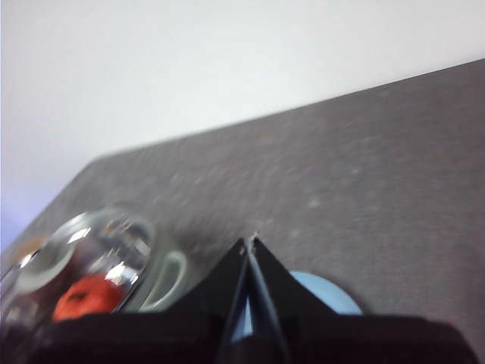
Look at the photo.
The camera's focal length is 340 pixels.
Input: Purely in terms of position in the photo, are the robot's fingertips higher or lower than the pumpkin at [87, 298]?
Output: In the photo, the robot's fingertips appear higher than the pumpkin at [87, 298].
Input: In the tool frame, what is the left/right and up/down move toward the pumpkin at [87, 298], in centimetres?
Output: Move 18.6 cm left and 19.8 cm down.
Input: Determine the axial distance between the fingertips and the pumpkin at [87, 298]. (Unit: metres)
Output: About 0.207 m along the axis.
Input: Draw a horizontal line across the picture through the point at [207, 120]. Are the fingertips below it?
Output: Yes.
